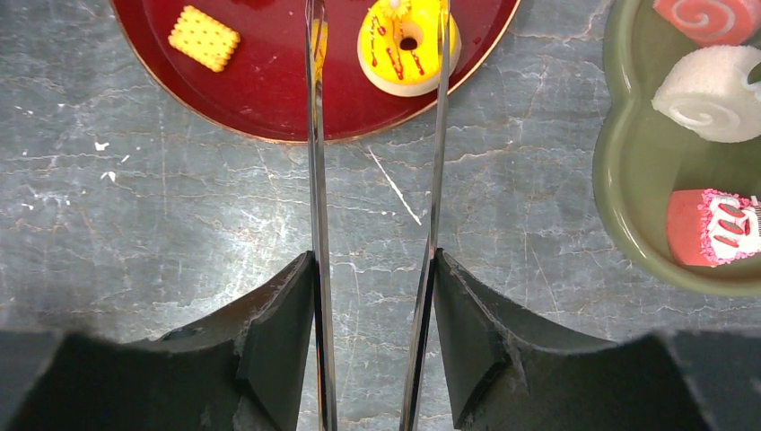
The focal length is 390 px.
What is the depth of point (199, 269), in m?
0.295
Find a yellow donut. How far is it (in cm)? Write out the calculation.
Position in the image: (397, 40)
Edge pixels: (357, 48), (437, 48)
Span in pixels = 437 − 357 = 80 px
Physical span ≈ 5.2 cm
Depth = focal length × physical span ÷ span in pixels = 390 × 5.2 ÷ 80 = 25.4 cm
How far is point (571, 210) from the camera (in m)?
0.274
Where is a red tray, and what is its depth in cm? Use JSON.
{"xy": [249, 98], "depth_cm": 28.6}
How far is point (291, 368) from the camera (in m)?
0.104
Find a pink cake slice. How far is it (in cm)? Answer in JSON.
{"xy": [717, 21], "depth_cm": 24.1}
